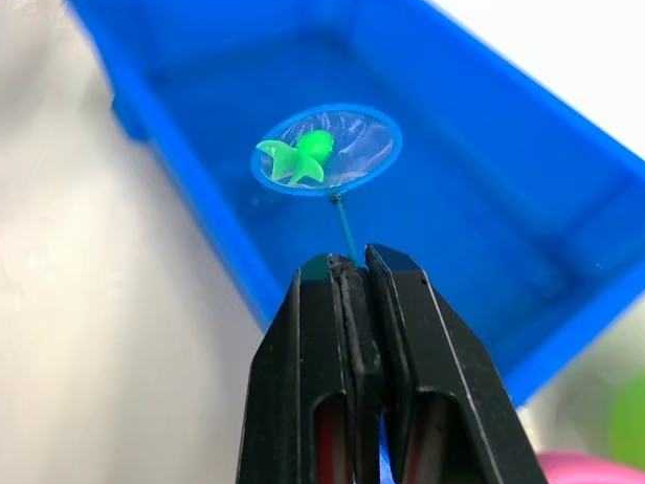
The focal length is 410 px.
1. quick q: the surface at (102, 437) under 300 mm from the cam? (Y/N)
Y
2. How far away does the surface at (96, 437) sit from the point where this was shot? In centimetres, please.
19.9 cm from the camera.
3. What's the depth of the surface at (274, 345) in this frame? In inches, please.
Looks like 2.5 in.
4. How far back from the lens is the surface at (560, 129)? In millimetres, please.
222 mm, roughly.
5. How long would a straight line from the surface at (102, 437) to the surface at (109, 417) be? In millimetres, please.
Roughly 9 mm in a straight line.
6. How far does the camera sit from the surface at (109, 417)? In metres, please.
The camera is 0.204 m from the surface at (109, 417).
